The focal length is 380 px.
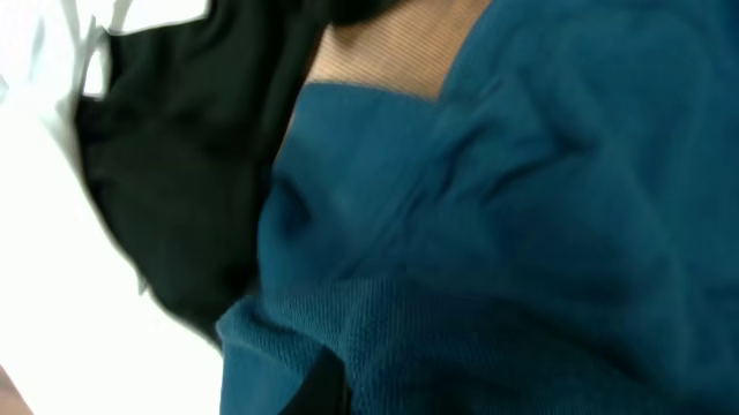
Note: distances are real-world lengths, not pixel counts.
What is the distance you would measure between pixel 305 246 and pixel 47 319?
0.456 feet

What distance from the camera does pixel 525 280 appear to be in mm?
177

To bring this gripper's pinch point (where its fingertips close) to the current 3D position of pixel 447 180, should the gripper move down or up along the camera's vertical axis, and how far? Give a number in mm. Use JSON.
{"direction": "up", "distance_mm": 47}

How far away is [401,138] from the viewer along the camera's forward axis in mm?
188

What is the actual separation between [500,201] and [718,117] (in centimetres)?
10.4

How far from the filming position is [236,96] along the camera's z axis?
18.9 centimetres

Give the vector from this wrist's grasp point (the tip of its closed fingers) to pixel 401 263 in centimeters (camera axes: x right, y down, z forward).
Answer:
(1.6, -0.7, 8.7)

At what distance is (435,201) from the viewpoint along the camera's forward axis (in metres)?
0.186

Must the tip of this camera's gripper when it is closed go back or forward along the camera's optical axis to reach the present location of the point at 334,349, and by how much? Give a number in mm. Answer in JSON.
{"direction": "back", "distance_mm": 19}

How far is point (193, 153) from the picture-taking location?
16.6 cm

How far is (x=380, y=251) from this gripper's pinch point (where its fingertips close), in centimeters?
9.1

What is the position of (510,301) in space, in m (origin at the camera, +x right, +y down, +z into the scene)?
(0.065, 0.043, 0.172)

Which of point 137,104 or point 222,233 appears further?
point 137,104

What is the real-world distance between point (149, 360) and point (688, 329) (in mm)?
257

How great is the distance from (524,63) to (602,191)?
7.2 cm

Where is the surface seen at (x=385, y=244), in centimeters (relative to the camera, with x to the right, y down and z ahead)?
(0.7, 1.8, 18.7)

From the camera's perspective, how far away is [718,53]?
0.564 ft

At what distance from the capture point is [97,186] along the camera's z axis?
16.1 centimetres

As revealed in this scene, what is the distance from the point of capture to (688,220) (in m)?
0.167

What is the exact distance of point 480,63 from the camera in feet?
0.614

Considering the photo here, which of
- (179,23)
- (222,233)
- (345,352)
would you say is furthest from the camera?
(179,23)

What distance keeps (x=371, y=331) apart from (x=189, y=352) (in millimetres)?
140

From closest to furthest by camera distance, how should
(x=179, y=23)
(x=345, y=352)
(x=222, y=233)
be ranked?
(x=345, y=352), (x=222, y=233), (x=179, y=23)

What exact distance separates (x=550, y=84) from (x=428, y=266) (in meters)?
0.105

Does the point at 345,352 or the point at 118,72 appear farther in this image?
the point at 118,72

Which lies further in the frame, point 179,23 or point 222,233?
point 179,23

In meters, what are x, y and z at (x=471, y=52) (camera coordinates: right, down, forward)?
(0.051, -0.078, 0.187)
